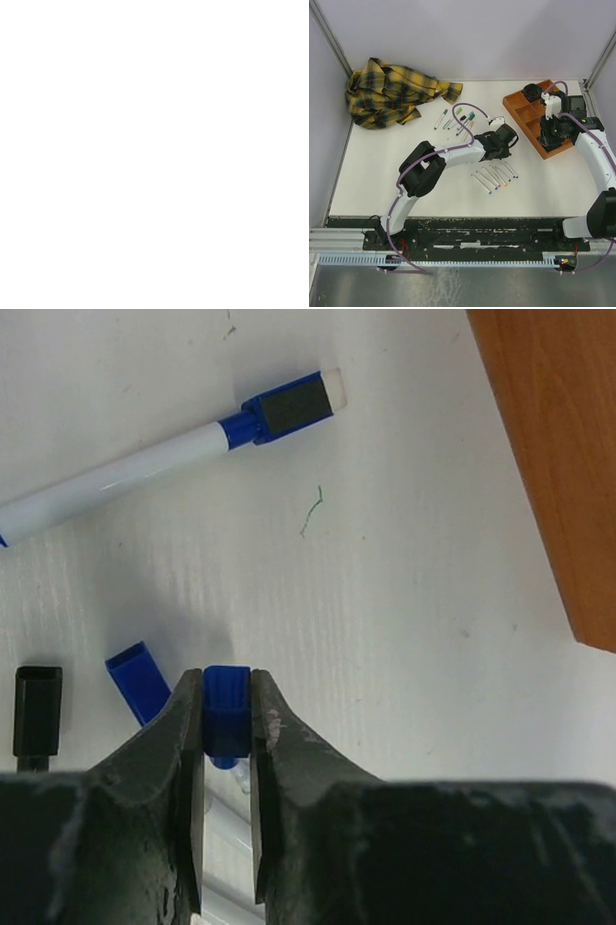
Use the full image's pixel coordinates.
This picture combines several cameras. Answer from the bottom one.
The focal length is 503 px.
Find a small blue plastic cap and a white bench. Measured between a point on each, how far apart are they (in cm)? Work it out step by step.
Small blue plastic cap: at (229, 695), depth ≈ 12.0 cm
White bench: at (395, 631), depth ≈ 18.5 cm
Gap across the image ≈ 6.2 cm
Depth gap = 18.5 − 12.0 = 6.5 cm
Total distance = √(gap across the image² + depth gap²) = √(6.2² + 6.5²) = 9.0 cm
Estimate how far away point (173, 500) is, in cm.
14.8
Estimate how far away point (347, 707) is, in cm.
18.5
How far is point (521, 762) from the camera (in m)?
0.223
